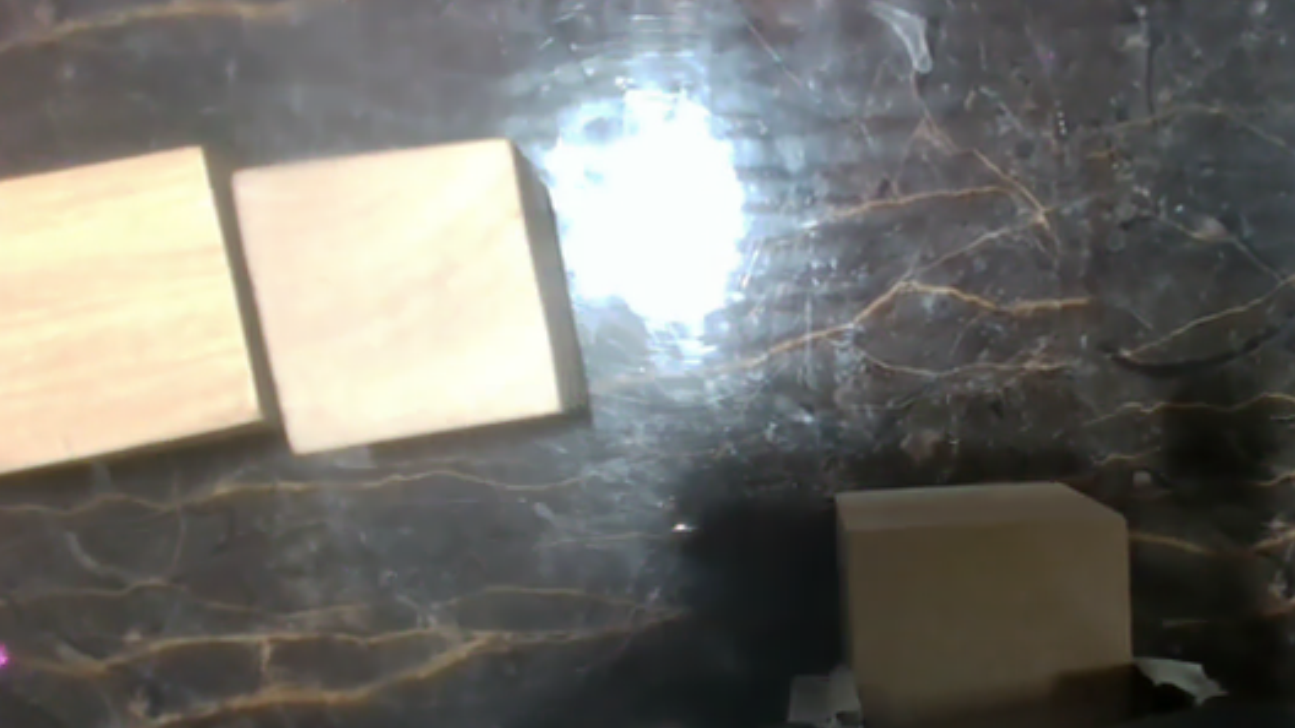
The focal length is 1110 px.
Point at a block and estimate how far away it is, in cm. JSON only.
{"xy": [401, 238], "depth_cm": 19.1}
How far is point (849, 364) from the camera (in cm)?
25.0
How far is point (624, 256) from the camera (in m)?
0.244
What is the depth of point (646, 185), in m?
0.243
